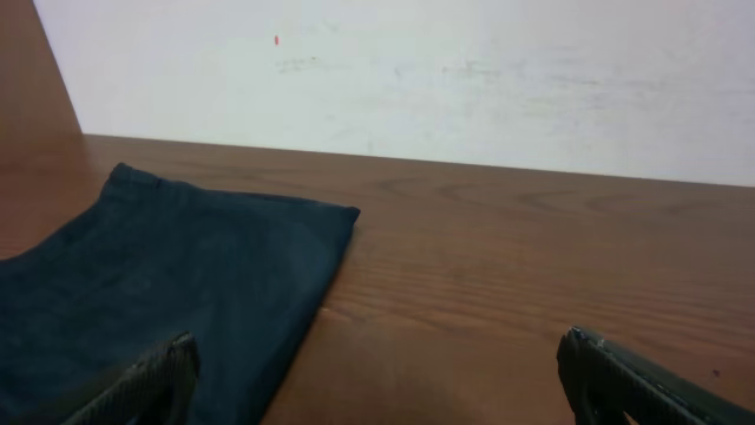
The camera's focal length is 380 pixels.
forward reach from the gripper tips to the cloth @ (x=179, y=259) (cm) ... 20.5
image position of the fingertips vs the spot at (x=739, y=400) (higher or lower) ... higher
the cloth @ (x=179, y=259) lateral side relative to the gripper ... left
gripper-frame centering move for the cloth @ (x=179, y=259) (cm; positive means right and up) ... [-17.2, -10.8]
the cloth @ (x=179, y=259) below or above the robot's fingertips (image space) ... above
